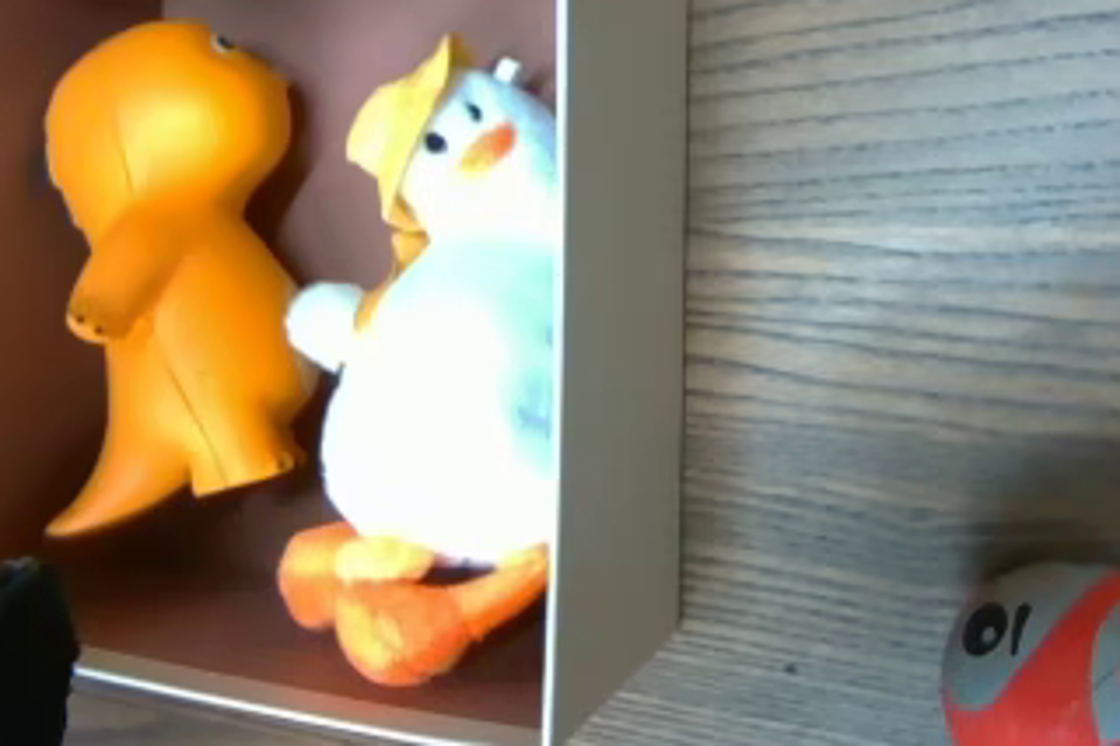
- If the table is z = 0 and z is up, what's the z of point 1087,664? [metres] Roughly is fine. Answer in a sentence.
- It's 0.05 m up.
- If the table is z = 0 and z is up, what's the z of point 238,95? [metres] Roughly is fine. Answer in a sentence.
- It's 0.04 m up.
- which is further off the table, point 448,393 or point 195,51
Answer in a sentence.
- It's point 448,393.
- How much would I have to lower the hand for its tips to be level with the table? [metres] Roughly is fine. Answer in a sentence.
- The tips are 0.21 m up.
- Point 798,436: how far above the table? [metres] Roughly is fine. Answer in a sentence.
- It's 0.00 m up.
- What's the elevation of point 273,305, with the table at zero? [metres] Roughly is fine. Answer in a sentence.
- Its height is 0.04 m.
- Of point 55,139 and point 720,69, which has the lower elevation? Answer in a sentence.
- Point 720,69 is lower.
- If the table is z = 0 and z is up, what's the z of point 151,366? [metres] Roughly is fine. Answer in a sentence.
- Its height is 0.06 m.
